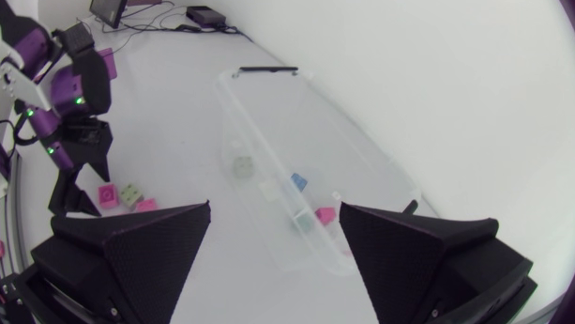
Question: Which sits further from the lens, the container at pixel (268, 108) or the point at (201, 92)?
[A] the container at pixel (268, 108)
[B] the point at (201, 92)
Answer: B

